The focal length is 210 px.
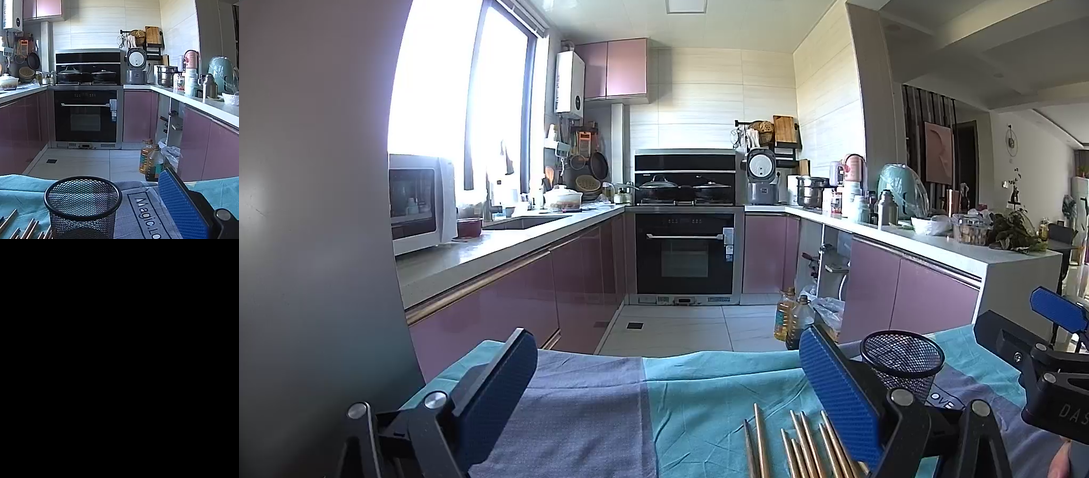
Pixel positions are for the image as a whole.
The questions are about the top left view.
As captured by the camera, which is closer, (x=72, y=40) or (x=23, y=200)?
(x=23, y=200)

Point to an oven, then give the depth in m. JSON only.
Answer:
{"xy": [87, 113], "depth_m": 2.386}

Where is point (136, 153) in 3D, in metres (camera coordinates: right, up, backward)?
(0.204, -0.391, -2.407)

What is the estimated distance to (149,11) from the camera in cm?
266.6

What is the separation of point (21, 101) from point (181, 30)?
177.3 cm

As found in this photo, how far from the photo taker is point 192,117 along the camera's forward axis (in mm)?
1255

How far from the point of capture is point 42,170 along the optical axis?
186.6 centimetres

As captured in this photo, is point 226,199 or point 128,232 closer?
point 128,232

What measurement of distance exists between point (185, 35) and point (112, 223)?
212.6 centimetres

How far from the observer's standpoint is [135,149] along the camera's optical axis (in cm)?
249.9

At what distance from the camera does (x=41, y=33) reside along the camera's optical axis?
256.3 cm

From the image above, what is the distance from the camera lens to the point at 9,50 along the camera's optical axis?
215.3 centimetres

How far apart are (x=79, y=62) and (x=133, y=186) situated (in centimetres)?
244.0

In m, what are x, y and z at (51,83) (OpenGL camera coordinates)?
(-0.847, 0.457, -2.503)

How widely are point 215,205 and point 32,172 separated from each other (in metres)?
1.819

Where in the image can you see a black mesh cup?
(83, 222)

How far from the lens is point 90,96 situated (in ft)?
7.697

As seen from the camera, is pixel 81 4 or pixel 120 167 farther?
pixel 81 4

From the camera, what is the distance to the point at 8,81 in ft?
5.950
